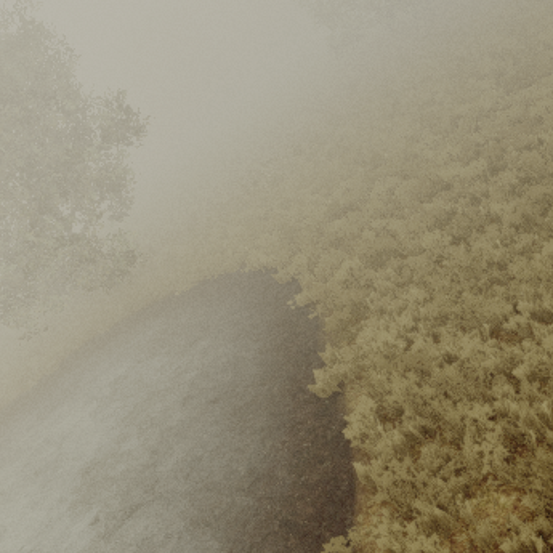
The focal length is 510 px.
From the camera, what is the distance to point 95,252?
1753 cm

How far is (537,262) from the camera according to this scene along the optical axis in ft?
24.7

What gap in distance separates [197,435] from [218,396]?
3.13 feet

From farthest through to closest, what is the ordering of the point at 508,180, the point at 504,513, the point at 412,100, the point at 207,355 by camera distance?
the point at 412,100 > the point at 207,355 > the point at 508,180 > the point at 504,513

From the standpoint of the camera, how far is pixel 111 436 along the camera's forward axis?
37.5 ft

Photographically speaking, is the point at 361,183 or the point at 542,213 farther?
the point at 361,183

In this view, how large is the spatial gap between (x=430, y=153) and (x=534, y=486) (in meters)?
10.4

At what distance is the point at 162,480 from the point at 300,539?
340 centimetres

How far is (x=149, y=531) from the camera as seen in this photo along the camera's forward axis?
8.20m

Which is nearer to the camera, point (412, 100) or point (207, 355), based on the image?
point (207, 355)

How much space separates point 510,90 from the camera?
15.4 meters

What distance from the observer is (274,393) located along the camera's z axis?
31.0 feet

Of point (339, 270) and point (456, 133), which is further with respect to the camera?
point (456, 133)

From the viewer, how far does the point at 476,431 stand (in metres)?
6.39

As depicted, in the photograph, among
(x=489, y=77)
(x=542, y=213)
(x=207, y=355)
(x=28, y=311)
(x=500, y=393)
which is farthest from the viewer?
(x=28, y=311)

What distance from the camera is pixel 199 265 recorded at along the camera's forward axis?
16.9 m

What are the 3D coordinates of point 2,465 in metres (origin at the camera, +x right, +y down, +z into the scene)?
(-7.38, 5.05, 13.29)

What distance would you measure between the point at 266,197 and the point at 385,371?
13227 mm

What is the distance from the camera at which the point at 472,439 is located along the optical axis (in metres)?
5.93

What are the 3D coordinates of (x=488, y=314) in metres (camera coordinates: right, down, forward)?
(2.81, 0.48, 7.57)

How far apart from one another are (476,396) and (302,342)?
13.2 feet

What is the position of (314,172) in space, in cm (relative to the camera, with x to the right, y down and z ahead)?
(138, -408, 1992)
